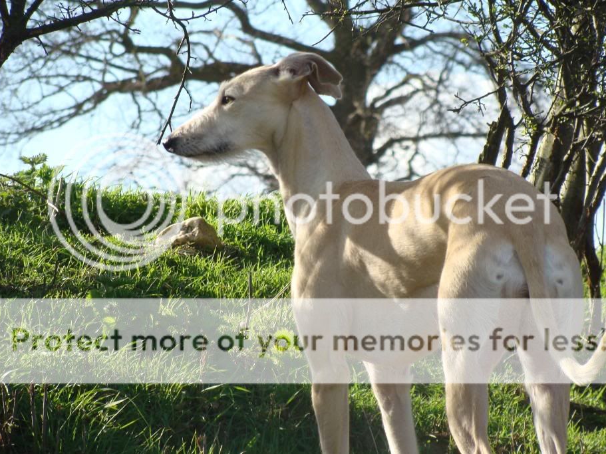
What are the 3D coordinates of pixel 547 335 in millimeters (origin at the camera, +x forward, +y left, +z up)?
(5680, -937, -415)

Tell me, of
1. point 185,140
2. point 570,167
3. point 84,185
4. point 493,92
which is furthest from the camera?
point 84,185

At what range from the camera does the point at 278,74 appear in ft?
27.1

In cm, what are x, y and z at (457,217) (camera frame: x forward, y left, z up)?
(597, -62, 4)

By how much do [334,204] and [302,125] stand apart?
2.07ft

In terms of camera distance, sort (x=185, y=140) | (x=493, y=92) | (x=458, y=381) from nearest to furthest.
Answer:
(x=458, y=381) < (x=185, y=140) < (x=493, y=92)

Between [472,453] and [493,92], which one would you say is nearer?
[472,453]

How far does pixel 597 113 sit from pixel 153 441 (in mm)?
3997

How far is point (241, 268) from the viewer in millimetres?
13198

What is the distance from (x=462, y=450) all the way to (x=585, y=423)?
5.51m

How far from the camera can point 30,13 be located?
8.82m

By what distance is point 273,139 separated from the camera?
8.42 metres

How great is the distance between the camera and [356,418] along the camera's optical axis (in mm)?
9475

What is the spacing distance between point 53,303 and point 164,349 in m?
1.11

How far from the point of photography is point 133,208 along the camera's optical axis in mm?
14945

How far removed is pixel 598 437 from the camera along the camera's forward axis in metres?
10.4

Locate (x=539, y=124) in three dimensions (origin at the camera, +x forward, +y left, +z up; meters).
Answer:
(10.25, -1.64, 0.71)

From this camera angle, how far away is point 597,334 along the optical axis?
39.3 feet

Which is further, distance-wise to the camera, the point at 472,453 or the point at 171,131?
the point at 171,131

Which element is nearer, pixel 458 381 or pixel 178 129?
pixel 458 381

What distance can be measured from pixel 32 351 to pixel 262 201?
7.75 m

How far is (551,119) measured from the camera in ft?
34.6

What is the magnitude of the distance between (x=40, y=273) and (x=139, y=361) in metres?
2.64
